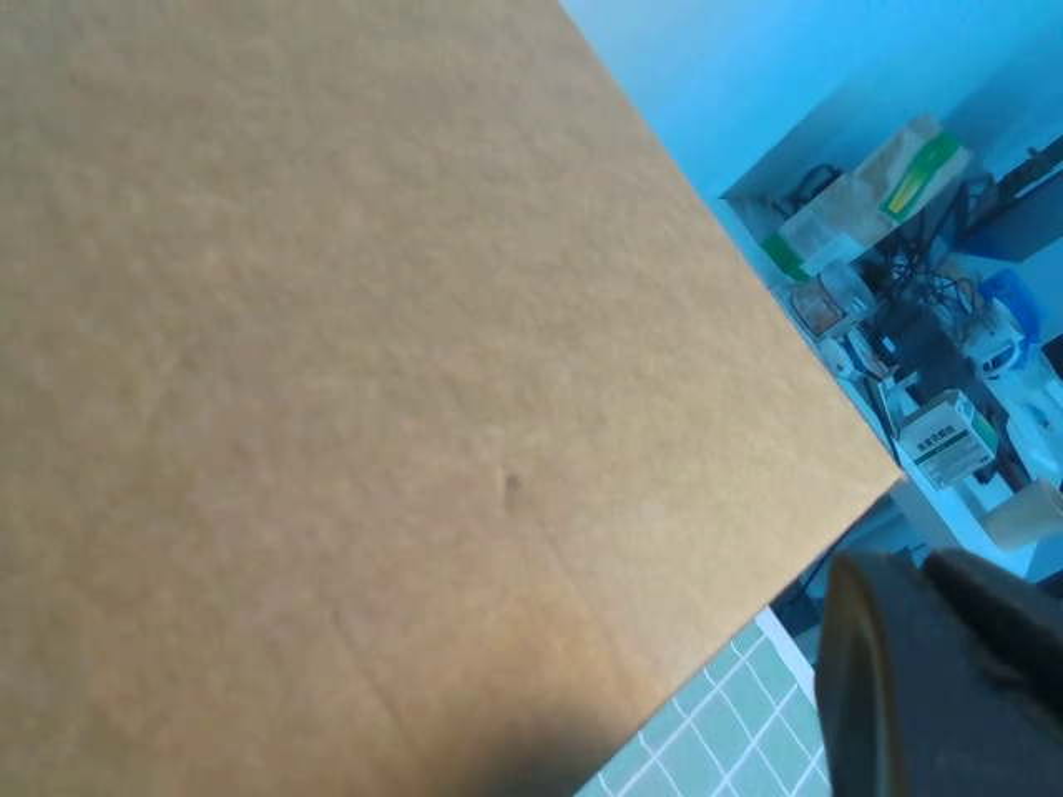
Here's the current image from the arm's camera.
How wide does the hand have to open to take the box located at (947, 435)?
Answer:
9.2 centimetres.
